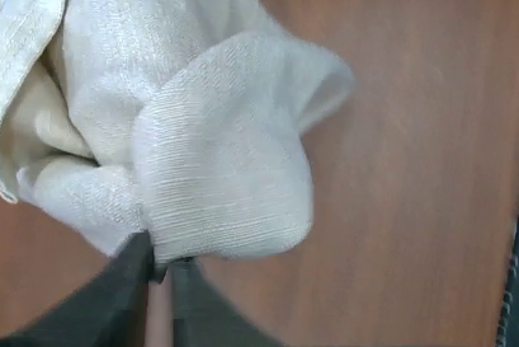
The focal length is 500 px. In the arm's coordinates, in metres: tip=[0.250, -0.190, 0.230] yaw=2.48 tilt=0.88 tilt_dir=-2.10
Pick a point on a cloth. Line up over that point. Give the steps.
Cloth: at (141, 98)
Spot straight below the gripper: (218, 205)
Offset right in the image ≈ -0.010 m
Offset up in the image ≈ 0.047 m
Image right, in the arm's axes = (cos(yaw), sin(yaw)) = (cos(2.48), sin(2.48)) = (-0.789, 0.614)
Image up, in the arm's axes = (-sin(yaw), cos(yaw)) = (-0.614, -0.789)
Move = offset right × image right + offset up × image up = -0.010 × (-0.789, 0.614) + 0.047 × (-0.614, -0.789) = (-0.021, -0.043) m
Target = tip + move = (0.250, -0.190) + (-0.021, -0.043) = (0.229, -0.233) m
Distance to move = √((-0.021)² + (-0.043)²) = 0.048 m
Lined up before the move (within 0.02 m)? 0.048 ≥ 0.02, so no
